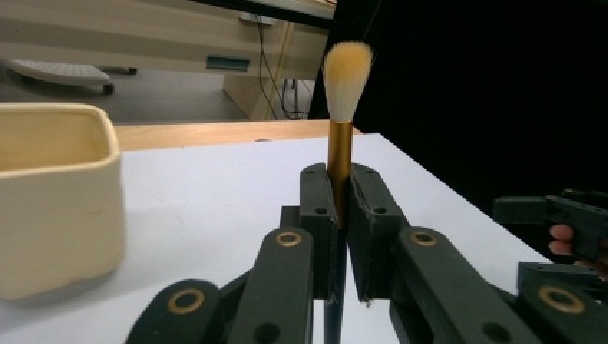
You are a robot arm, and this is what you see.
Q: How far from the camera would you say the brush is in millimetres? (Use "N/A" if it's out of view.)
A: 98
